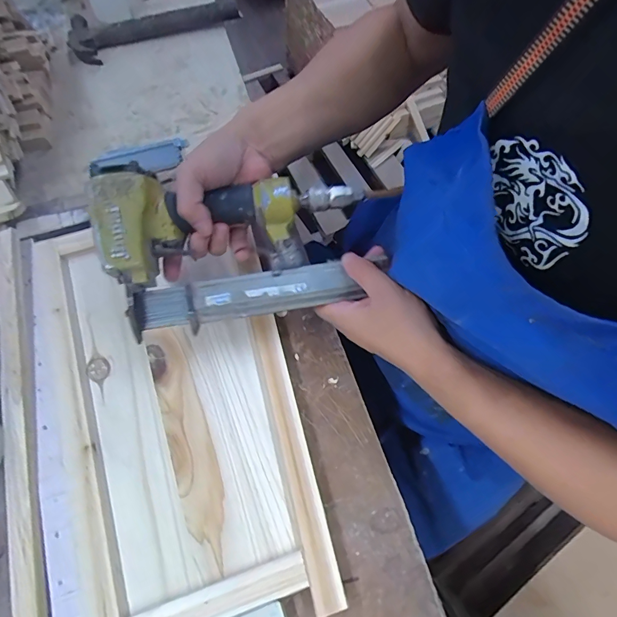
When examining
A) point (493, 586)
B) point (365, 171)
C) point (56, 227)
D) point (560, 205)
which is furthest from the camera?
point (365, 171)

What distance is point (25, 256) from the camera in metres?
0.448

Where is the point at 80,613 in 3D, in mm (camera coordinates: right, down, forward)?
(-191, 256, 315)

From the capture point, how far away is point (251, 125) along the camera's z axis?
0.368 meters

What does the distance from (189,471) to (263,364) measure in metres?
0.124

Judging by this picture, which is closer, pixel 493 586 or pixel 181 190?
pixel 181 190

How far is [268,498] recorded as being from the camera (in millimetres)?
353

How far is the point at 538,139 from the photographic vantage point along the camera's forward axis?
0.213 m

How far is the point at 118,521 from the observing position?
0.350m

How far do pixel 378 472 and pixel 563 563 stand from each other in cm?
46.6

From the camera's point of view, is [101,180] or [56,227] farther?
[56,227]

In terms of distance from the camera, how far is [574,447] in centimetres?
28.0

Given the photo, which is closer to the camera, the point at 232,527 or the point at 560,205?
the point at 560,205

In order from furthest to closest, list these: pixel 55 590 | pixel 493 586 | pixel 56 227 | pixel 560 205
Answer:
pixel 493 586
pixel 56 227
pixel 55 590
pixel 560 205

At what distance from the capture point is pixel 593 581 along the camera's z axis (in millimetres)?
587

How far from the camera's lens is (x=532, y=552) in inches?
25.77

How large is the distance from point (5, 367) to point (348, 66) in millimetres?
472

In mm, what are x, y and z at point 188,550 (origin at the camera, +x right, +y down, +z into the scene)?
(-109, 219, 339)

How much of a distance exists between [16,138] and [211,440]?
1.516 ft

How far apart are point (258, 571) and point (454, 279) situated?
11.59 inches

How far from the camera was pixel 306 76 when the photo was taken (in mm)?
389

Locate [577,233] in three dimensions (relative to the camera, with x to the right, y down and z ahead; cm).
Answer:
(15.8, -4.4, 22.0)

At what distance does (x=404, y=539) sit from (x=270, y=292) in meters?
0.263
